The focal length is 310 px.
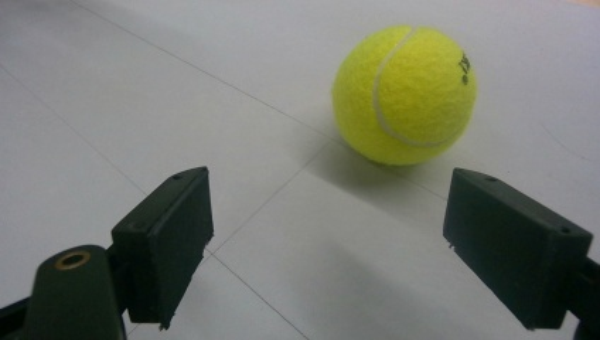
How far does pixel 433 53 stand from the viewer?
124mm

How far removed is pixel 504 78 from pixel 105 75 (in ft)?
0.966

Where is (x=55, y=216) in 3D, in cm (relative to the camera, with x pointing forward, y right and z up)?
(15.0, -12.0, -2.2)

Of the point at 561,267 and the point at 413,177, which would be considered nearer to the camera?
the point at 561,267

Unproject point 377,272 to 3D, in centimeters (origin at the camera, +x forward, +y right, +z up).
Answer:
(13.1, 3.4, -4.4)

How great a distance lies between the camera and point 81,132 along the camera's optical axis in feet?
0.617

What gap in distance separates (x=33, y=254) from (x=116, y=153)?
6.3 cm

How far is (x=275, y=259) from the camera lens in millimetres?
135

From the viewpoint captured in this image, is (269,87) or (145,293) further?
(269,87)

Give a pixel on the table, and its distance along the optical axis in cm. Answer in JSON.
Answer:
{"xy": [143, 106], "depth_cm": 20.3}

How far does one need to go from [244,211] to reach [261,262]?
2.8 cm

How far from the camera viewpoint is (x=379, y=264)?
0.134 metres

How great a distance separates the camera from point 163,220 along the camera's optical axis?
68 mm

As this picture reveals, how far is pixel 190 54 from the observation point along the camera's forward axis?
0.803ft

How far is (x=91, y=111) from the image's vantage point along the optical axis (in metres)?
0.201

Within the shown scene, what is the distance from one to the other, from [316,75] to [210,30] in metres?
0.116

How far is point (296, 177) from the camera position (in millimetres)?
164
